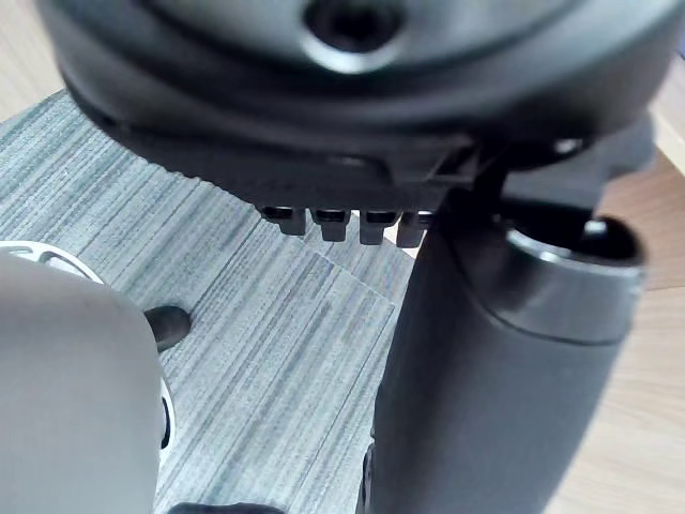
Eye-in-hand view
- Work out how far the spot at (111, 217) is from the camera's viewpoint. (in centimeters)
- 51.3 cm or so.
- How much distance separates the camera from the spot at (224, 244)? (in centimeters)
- Maybe 56.7 cm.
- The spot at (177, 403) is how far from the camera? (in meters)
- I'd say 0.511 m.
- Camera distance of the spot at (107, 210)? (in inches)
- Approximately 20.2 in.
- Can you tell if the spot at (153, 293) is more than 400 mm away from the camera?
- yes
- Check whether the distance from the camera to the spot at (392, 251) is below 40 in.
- yes
